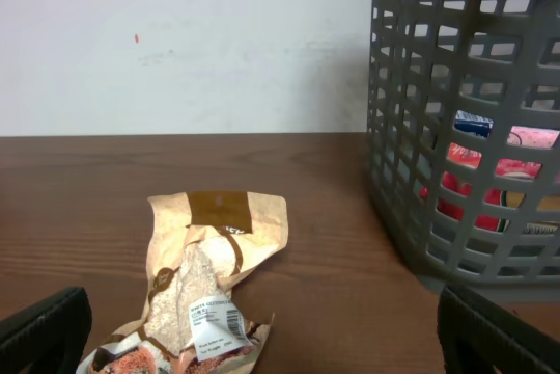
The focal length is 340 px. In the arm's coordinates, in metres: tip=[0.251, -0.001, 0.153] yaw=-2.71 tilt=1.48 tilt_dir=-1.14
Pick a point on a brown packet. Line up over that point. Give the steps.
Brown packet: at (220, 232)
Going straight down, the gripper lands: below the picture
Error right in the picture ≈ -0.032 m
Error up in the picture ≈ 0.196 m
Picture right, in the arm's axes = (cos(yaw), sin(yaw)) = (cos(-2.71), sin(-2.71)) = (-0.908, -0.418)
Picture up, in the arm's axes = (-sin(yaw), cos(yaw)) = (0.418, -0.908)
Move = error right × picture right + error up × picture up = -0.032 × (-0.908, -0.418) + 0.196 × (0.418, -0.908) = (0.111, -0.165) m
Goal = tip + move = (0.251, -0.001) + (0.111, -0.165) = (0.362, -0.166) m
Length of the move = √(0.111² + (-0.165)²) = 0.199 m
Lined up already (within 0.02 m)? 0.199 ≥ 0.02, so no
